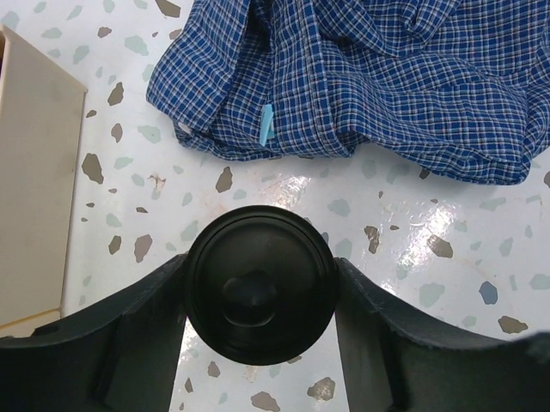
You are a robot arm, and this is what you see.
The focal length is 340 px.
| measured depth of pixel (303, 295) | 12cm |
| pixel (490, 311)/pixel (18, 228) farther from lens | Pixel (490, 311) |
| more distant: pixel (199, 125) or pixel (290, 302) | Pixel (199, 125) |
